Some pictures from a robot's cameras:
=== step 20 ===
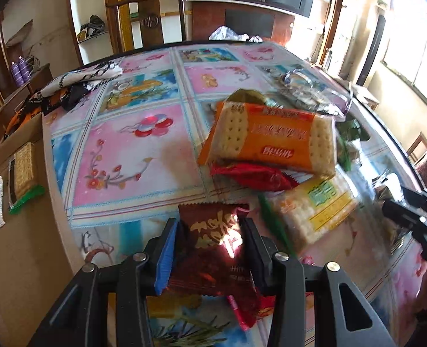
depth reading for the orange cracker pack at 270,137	0.14 m
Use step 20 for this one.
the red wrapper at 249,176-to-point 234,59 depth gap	0.21 m
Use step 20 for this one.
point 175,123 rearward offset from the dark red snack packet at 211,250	0.10 m
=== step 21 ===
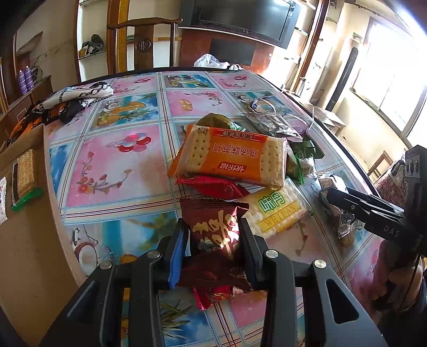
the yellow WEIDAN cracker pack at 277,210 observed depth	0.15 m
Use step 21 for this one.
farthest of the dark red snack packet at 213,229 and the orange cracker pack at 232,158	the orange cracker pack
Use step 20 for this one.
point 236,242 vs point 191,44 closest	point 236,242
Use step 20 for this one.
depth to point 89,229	0.12 m
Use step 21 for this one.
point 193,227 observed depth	0.10 m
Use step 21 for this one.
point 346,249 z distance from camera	0.15 m
